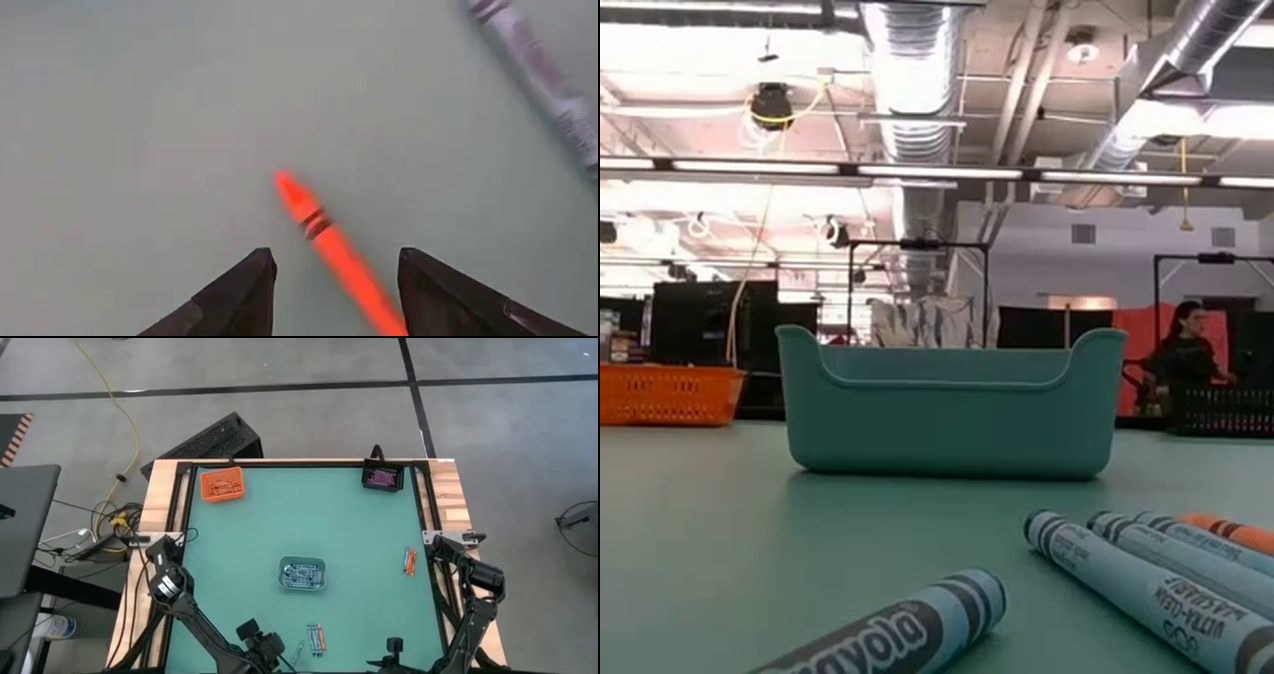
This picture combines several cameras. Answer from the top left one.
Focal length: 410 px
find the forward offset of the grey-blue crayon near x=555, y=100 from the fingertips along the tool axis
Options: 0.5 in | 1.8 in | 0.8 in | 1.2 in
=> 1.2 in
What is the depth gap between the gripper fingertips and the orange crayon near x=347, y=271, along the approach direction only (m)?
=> 0.014 m
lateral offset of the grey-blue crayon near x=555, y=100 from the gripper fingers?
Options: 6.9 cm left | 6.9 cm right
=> 6.9 cm right
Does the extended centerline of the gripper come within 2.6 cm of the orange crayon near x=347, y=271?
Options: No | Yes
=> Yes
